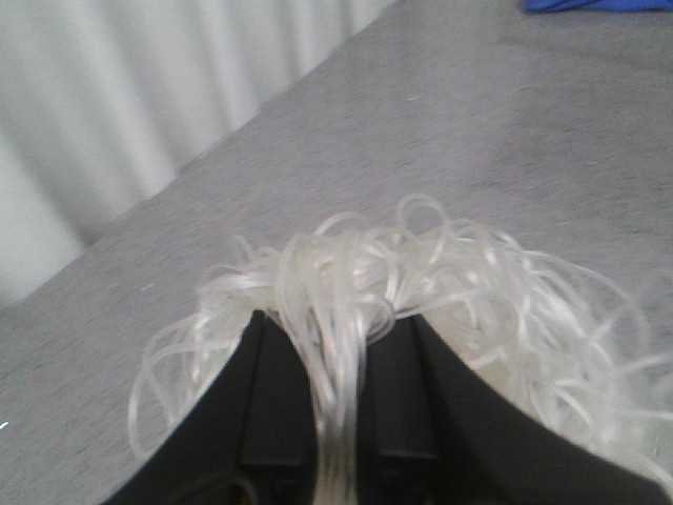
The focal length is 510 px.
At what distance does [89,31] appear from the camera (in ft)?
1.484

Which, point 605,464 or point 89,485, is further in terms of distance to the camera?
point 89,485

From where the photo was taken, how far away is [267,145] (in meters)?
0.611

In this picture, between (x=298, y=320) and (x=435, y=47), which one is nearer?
(x=298, y=320)

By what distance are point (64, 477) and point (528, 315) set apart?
355mm

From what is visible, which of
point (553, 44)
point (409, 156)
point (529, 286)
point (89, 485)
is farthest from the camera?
point (553, 44)

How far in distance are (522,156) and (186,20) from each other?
37.8 cm

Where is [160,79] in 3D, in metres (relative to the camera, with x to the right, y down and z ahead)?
(-0.188, -0.158, 0.549)

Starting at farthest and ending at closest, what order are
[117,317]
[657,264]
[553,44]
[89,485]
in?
[553,44] → [117,317] → [657,264] → [89,485]

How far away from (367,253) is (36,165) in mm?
442

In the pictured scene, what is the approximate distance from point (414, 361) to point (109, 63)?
47.5 centimetres

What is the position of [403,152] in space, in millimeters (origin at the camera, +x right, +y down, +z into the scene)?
(73, -85, 568)

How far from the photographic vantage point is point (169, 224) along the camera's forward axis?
53.9 cm

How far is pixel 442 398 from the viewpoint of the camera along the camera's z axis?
0.081 m

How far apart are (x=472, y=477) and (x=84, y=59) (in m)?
0.503

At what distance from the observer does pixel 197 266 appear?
1.616 feet

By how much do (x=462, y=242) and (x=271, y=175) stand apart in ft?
1.428

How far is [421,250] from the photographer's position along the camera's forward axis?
137mm

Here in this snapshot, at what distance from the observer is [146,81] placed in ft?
1.732

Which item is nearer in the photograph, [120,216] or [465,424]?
[465,424]

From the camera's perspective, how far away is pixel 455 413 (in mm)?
76

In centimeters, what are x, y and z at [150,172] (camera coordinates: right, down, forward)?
(-20.3, -6.2, 56.4)

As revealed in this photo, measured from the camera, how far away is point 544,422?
0.660 feet
